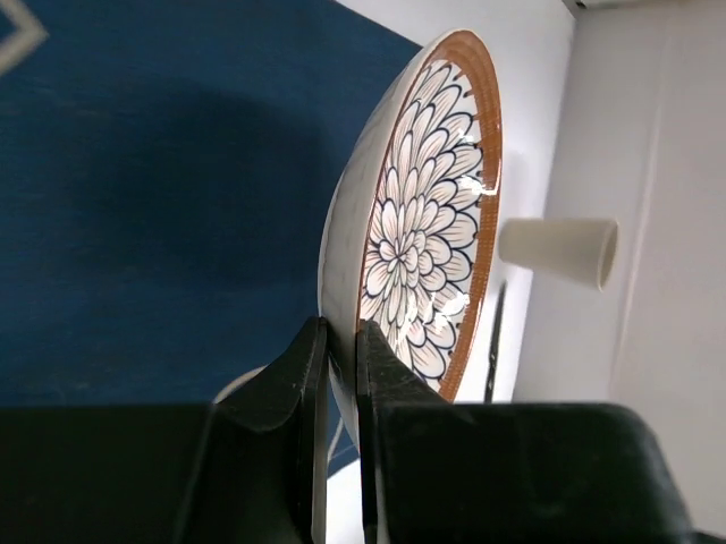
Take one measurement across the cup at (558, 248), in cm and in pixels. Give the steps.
Actual span ~ 6.7 cm
Endpoints: (558, 219), (558, 274)
Span in the image = 274 - 219 = 55 px
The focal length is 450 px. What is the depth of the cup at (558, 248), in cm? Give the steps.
Distance from the camera = focal length * actual span / span in the image = 450 * 6.7 / 55 = 54.8 cm
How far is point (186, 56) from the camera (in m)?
0.223
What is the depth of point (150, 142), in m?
0.218
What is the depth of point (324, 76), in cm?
29.7
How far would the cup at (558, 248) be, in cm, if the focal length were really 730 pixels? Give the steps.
Distance from the camera = focal length * actual span / span in the image = 730 * 6.7 / 55 = 88.9 cm
